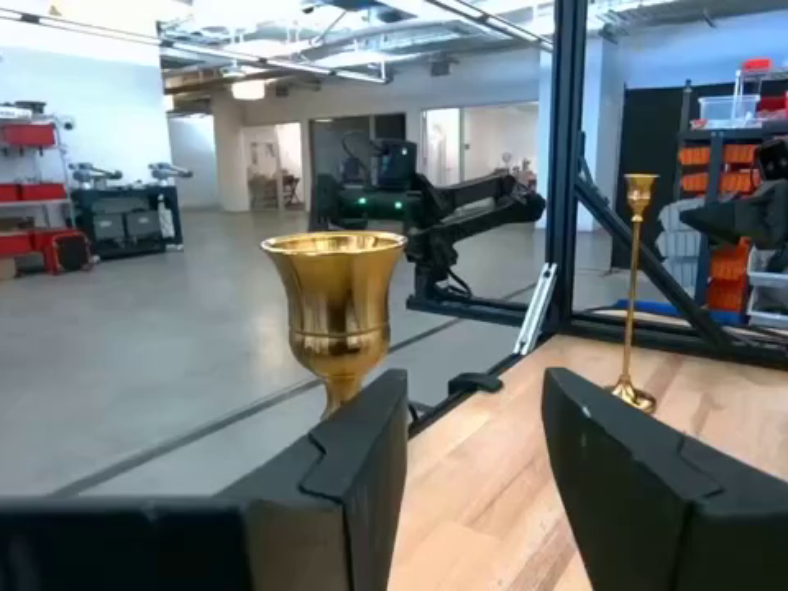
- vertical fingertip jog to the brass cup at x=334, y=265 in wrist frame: 22 mm up
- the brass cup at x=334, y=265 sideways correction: 30 mm to the left
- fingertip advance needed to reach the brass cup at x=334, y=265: 14 mm
